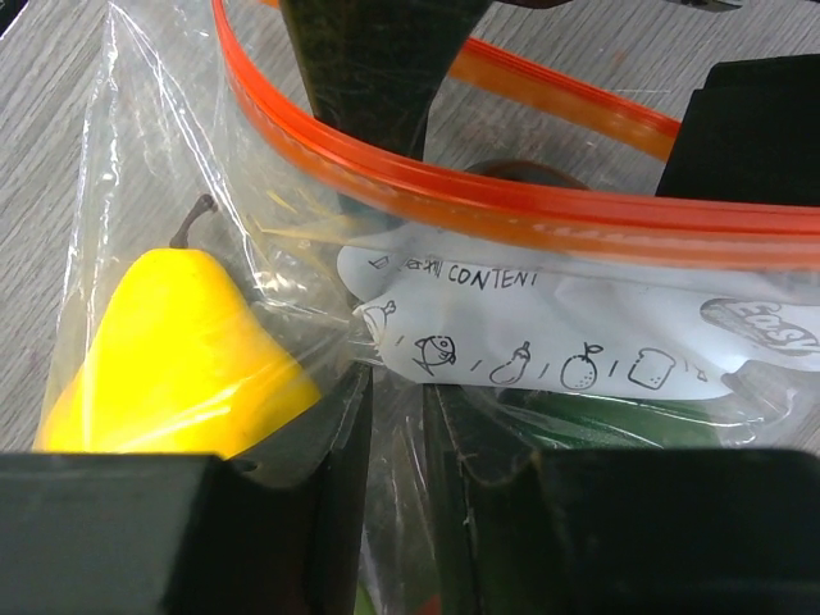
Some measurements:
Question: From the camera's view, to catch the yellow pear at (183, 374) before it topples sideways into the label at (565, 326), put the support on its right or left side?
Answer: right

Question: Which way should the label at (565, 326) slide to get closer to the centre of the photo, right or left?
Answer: left

